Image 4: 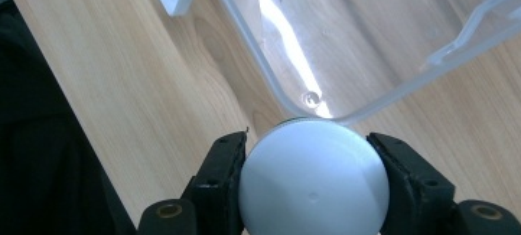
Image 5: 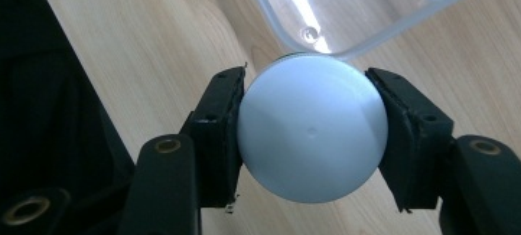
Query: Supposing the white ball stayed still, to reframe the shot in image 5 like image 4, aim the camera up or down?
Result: Up.
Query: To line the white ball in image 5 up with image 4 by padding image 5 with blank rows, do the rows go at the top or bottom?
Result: Top.
